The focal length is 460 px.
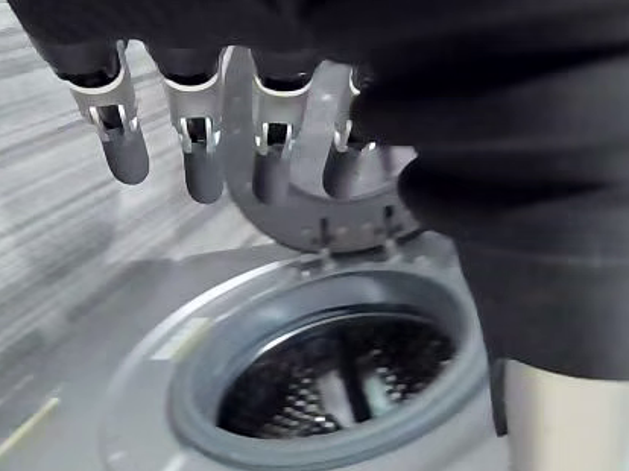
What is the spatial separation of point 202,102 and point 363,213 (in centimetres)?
49.9

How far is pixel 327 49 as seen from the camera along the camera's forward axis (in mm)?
69

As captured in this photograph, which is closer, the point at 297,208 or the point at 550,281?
the point at 550,281

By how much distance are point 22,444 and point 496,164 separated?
0.521 meters

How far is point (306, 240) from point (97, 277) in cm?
36.6

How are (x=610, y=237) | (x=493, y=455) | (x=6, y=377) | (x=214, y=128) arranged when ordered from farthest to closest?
1. (x=6, y=377)
2. (x=493, y=455)
3. (x=214, y=128)
4. (x=610, y=237)

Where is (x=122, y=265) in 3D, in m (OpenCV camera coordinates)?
(-0.342, 0.053, 0.794)

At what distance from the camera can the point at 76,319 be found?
71.0cm

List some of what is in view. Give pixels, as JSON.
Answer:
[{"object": "open drum", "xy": [324, 389]}]

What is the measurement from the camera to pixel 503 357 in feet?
0.311

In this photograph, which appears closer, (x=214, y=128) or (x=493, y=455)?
(x=214, y=128)

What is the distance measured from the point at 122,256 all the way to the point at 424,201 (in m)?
0.805

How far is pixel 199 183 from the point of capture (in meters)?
0.191

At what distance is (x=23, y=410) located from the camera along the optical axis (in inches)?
19.01

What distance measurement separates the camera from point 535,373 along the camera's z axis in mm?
90

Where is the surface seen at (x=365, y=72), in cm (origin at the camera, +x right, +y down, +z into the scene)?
(0.7, -2.4, 7.0)

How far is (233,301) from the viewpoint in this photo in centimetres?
61.1

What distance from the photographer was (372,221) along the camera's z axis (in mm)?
639
